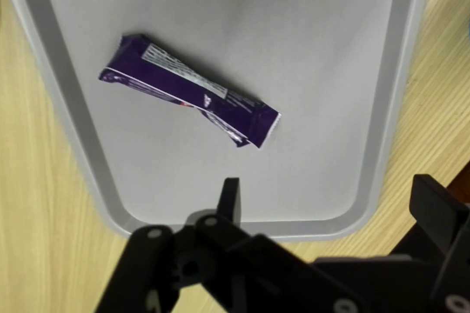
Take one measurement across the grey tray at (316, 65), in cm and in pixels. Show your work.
Real size ≈ 30.3 cm
Edges: (61, 121), (396, 121)
Size in pixels = 396 − 61 = 335 px
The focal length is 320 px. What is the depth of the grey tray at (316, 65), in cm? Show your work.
Distance = focal length × real size / size in pixels = 320 × 30.3 / 335 = 28.9 cm
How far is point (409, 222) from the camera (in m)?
0.391
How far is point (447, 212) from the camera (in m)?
0.127
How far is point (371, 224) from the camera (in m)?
0.391
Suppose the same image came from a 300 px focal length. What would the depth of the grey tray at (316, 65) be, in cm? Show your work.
Distance = focal length × real size / size in pixels = 300 × 30.3 / 335 = 27.1 cm
